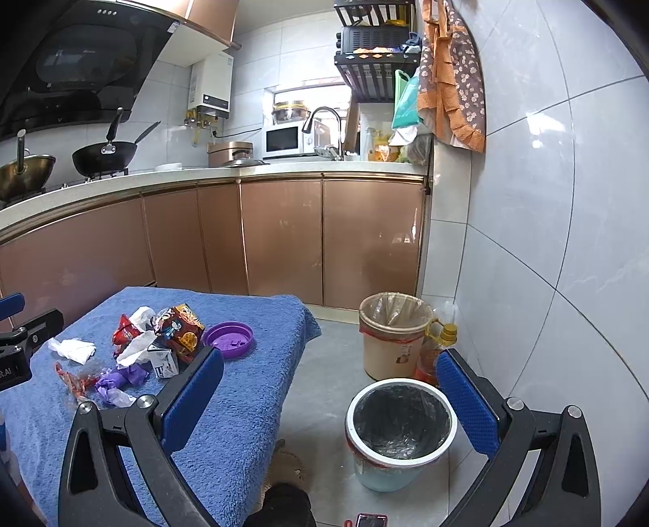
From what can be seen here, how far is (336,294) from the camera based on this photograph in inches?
49.00

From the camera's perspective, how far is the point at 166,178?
2.317 feet

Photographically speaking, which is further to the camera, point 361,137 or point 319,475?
point 361,137

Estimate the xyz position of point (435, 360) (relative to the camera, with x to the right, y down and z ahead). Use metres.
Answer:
(0.308, 0.248, 0.660)

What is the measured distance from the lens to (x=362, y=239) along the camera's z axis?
3.649ft

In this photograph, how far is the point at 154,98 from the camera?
3.047 feet

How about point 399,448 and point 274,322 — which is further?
point 399,448

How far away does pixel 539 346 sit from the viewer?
0.289 meters

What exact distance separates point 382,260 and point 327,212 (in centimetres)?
33.0

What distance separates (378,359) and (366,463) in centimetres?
46.8

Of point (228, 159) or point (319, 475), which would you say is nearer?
point (319, 475)

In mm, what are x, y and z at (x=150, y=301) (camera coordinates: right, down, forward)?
(-452, 64, 510)

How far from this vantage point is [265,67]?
136.8cm

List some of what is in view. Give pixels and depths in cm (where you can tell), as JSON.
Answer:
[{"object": "beige lined bin", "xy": [392, 333], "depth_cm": 76.6}, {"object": "oil bottle", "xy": [434, 357]}, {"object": "phone", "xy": [370, 520]}, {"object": "black-lined white bin", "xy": [402, 426], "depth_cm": 57.1}]

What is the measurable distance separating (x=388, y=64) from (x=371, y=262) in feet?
3.076

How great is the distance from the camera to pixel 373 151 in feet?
4.555

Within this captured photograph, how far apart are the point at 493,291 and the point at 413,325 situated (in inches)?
15.39

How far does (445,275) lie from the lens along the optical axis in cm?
89.0
